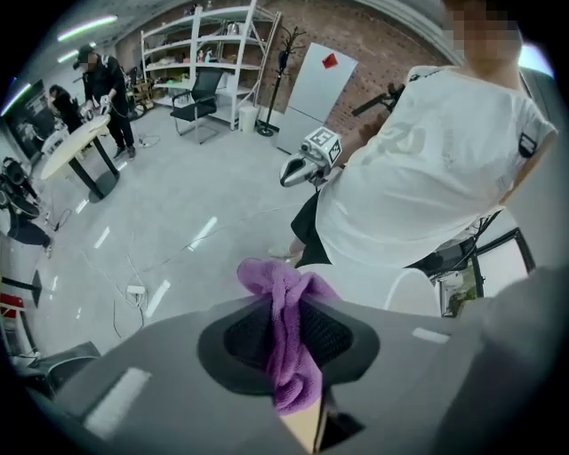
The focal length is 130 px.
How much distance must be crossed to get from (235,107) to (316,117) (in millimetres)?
1254

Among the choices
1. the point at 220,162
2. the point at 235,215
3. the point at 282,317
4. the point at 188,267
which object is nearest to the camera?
the point at 282,317

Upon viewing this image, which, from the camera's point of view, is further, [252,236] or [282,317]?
[252,236]

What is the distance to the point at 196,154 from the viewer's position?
1.468 m

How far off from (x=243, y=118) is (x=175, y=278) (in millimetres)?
2291

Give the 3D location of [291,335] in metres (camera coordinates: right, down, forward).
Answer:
(0.005, 0.082, 0.084)

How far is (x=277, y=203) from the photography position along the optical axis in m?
1.470

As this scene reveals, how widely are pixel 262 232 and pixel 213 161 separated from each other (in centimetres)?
114.1

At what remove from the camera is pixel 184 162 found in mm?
1359

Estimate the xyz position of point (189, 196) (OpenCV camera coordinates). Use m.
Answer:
(-0.971, -0.305, 1.200)

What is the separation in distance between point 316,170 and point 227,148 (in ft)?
6.061

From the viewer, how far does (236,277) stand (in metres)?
1.033

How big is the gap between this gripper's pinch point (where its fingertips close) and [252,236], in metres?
1.158

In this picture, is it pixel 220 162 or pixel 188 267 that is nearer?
pixel 188 267

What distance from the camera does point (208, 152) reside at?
1536 millimetres

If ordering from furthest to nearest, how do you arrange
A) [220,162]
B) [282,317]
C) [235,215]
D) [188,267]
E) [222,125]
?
[222,125], [220,162], [235,215], [188,267], [282,317]

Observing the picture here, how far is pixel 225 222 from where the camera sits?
3.951 feet

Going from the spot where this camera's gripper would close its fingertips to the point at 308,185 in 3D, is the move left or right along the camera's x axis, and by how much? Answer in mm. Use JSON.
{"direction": "right", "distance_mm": 326}

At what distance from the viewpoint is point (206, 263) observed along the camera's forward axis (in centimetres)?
100.4

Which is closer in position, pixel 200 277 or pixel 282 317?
pixel 282 317

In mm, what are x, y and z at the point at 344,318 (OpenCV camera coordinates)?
(33, 51, 62)

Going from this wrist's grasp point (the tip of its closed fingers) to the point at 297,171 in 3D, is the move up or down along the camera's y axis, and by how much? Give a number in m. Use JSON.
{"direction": "up", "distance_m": 0.195}

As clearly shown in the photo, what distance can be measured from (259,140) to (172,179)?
1409 mm

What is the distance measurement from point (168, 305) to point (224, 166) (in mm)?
1557

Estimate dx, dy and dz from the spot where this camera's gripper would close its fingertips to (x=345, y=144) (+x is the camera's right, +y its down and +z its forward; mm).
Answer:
(180, -306, 244)

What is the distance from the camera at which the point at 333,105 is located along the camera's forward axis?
1.136 meters

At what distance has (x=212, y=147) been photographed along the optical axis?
5.234 ft
